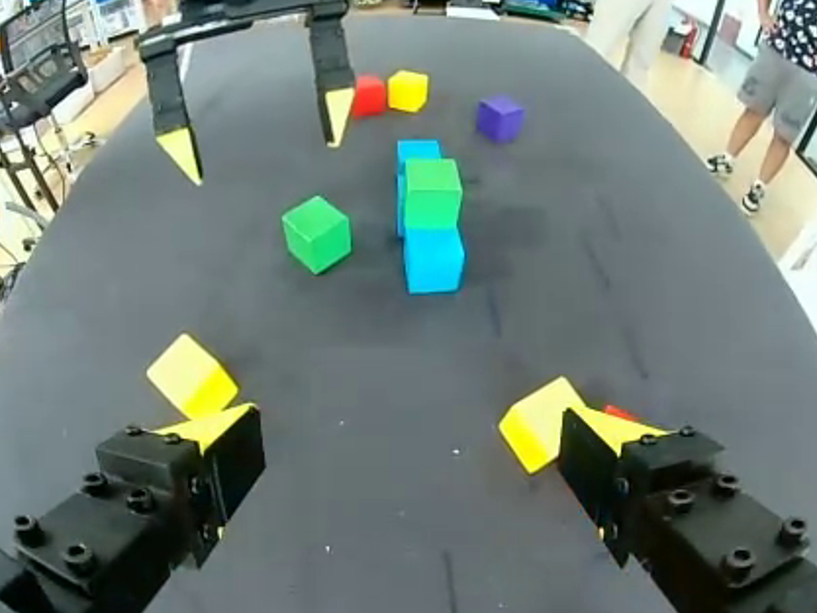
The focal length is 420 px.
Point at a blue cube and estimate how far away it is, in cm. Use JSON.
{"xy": [433, 249], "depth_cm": 22.9}
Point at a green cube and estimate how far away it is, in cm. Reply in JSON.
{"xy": [316, 226], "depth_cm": 23.6}
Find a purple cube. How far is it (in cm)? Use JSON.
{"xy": [502, 114], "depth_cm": 34.3}
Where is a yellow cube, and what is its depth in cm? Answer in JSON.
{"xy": [189, 377], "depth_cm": 16.6}
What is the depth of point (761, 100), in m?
1.259
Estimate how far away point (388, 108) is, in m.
0.394
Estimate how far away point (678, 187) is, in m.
0.343
